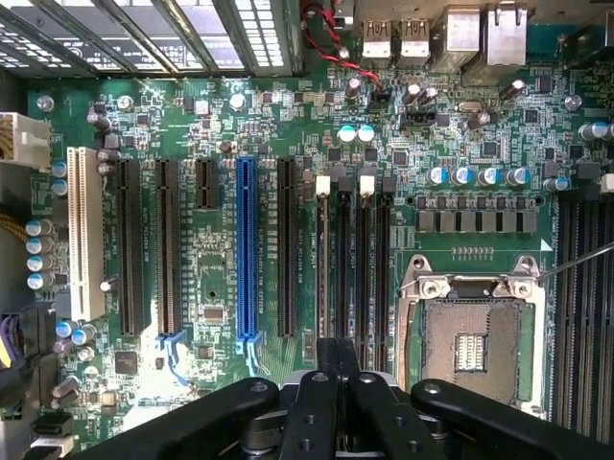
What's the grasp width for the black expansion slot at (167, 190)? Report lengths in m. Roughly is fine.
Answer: 0.01
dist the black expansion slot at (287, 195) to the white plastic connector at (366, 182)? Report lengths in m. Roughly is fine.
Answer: 0.04
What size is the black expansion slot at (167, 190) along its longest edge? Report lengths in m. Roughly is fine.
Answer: 0.09
